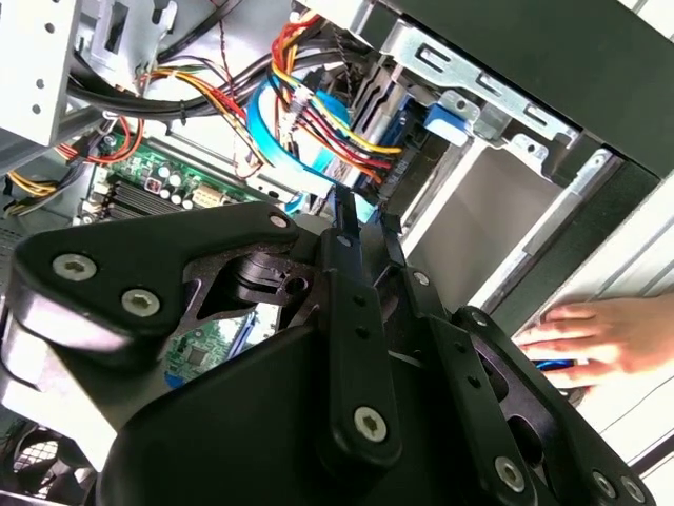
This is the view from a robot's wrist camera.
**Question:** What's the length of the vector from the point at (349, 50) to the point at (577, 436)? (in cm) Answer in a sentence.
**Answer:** They're about 22.1cm apart.

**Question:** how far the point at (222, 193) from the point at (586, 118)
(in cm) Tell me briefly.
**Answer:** ~25.4cm

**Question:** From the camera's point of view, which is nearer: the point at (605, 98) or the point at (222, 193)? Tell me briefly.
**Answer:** The point at (605, 98).

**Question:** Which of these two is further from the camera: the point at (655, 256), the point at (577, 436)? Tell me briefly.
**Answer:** The point at (655, 256), I'd say.

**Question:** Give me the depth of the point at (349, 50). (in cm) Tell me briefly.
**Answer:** Close to 23.9cm.

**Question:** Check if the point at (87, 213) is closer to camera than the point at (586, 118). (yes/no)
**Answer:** No

